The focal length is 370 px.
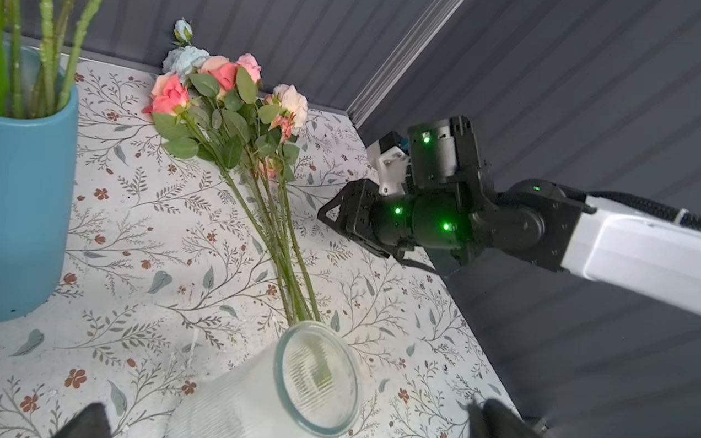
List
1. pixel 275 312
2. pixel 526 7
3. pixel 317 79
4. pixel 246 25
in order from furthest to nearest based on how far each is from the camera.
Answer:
pixel 317 79
pixel 526 7
pixel 246 25
pixel 275 312

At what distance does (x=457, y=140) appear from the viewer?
37.2 cm

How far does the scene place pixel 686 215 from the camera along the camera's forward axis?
34.1 cm

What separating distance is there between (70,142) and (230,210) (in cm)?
31.7

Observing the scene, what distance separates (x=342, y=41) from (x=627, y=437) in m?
0.814

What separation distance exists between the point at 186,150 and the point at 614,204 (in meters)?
0.501

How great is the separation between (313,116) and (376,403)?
56.0 centimetres

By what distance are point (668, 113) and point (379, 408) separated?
0.578 metres

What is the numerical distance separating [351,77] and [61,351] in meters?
0.779

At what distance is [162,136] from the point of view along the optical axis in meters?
0.513

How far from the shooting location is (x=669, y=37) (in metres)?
0.616

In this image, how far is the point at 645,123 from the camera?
635 millimetres

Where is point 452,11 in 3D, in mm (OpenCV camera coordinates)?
(210, -416, 829)

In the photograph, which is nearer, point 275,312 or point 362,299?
point 275,312

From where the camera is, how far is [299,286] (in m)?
0.520

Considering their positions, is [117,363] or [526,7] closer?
[117,363]

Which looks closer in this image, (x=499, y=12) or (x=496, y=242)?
(x=496, y=242)

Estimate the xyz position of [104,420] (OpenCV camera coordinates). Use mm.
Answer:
(-62, 48, 86)

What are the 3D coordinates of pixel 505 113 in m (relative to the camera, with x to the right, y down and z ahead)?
(0.288, -0.190, 0.768)

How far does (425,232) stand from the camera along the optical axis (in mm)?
404

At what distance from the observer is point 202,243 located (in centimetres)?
46.4

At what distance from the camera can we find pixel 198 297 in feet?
1.379

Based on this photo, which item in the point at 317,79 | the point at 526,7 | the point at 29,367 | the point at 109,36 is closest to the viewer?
the point at 29,367
